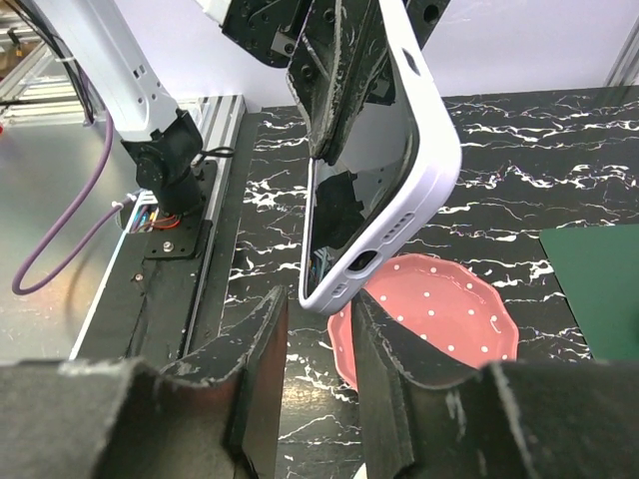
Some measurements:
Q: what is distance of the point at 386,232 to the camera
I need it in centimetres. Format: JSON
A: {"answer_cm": 9.7}
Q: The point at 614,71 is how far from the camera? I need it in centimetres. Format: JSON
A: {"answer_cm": 72.2}
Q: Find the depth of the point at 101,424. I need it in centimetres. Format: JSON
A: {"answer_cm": 3.2}
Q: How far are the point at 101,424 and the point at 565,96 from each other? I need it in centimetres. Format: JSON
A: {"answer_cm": 85.7}
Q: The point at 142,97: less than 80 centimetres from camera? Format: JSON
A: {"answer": true}
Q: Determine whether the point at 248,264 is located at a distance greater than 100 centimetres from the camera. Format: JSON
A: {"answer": false}
